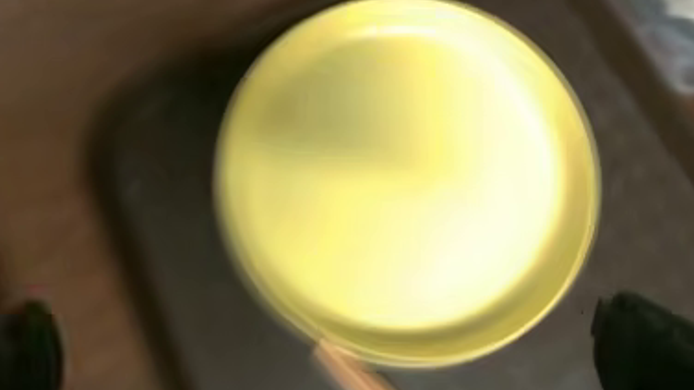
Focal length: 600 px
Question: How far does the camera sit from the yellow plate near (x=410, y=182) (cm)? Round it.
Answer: 31 cm

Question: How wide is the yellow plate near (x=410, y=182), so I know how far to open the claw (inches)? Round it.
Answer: 8 in

